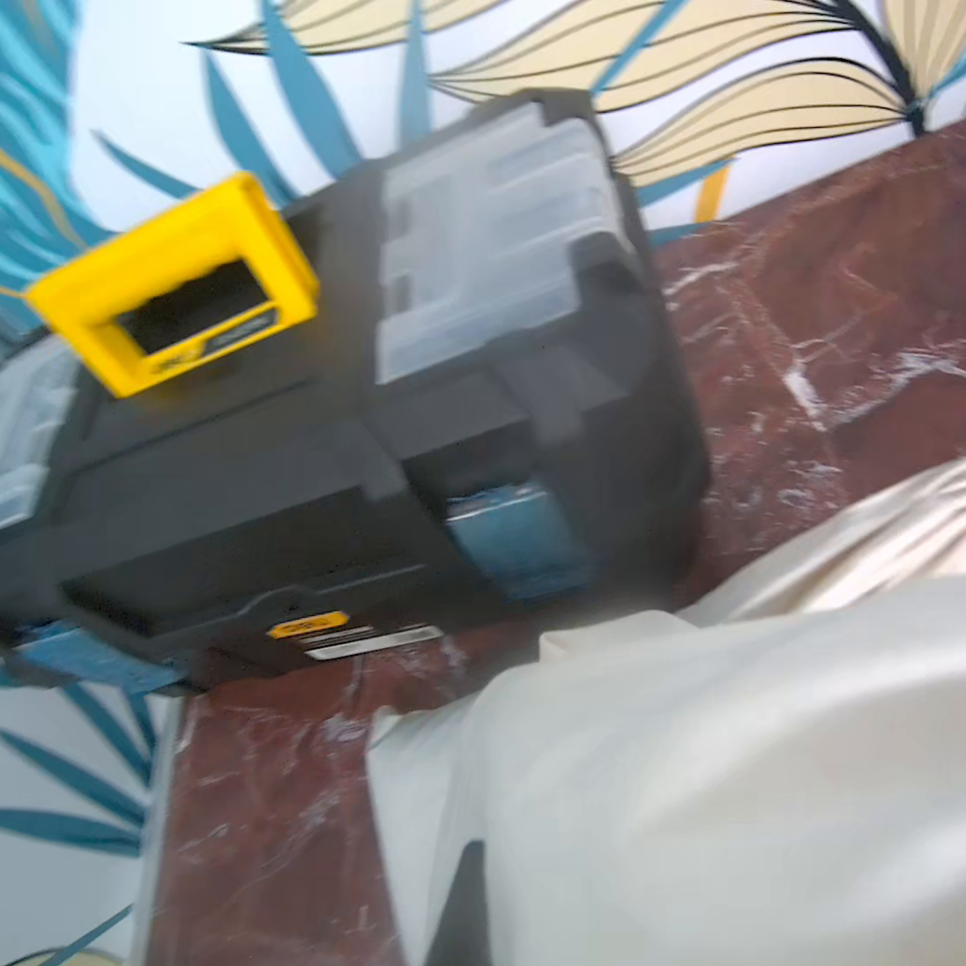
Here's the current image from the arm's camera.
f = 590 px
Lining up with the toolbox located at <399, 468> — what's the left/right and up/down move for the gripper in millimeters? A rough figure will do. Left 38 mm and up 5 mm.
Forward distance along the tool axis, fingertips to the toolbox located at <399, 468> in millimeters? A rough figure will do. 148 mm.
